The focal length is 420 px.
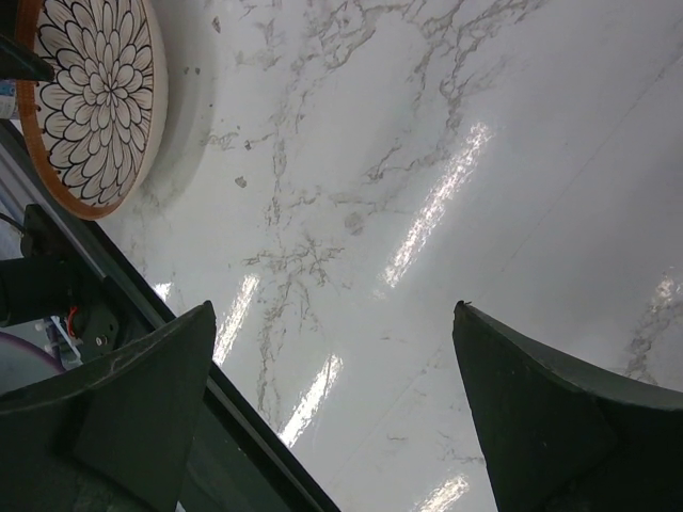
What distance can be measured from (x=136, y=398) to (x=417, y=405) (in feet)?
0.579

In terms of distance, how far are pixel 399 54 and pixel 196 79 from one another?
15.6 centimetres

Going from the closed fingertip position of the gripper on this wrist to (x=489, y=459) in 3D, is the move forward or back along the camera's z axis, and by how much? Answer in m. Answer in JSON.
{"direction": "back", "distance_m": 0.033}

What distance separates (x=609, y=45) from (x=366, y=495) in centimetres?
27.2

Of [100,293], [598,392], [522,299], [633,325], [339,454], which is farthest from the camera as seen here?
[100,293]

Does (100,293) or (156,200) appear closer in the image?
(156,200)

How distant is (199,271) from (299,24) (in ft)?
0.617

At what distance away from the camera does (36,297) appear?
380 mm

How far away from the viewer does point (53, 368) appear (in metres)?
0.477

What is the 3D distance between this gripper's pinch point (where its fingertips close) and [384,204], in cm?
9.5

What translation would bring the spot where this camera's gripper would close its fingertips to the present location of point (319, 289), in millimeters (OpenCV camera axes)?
(-10, 0, 111)

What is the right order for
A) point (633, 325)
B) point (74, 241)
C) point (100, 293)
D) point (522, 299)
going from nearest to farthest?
point (633, 325) → point (522, 299) → point (100, 293) → point (74, 241)

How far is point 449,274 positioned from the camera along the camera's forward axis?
0.695 feet

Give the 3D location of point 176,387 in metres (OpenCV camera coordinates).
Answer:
(-0.044, 0.035, 0.112)

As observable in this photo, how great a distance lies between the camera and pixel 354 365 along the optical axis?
0.253m

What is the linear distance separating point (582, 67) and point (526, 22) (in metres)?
0.031

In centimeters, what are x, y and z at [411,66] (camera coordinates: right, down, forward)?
(3.6, -9.5, 20.6)

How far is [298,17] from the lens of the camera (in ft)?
0.782

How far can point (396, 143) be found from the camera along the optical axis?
21.7 centimetres

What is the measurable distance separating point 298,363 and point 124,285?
0.690ft

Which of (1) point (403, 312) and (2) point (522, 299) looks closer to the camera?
(2) point (522, 299)

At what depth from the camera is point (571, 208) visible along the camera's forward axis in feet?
0.582

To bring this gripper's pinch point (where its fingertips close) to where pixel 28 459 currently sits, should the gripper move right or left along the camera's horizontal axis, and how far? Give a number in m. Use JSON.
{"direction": "left", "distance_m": 0.043}

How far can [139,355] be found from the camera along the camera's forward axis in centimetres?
9.6

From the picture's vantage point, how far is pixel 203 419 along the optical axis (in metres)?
0.345

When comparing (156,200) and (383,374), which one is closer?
(383,374)

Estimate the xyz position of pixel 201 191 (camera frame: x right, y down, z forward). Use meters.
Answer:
(-0.102, -0.048, 0.306)
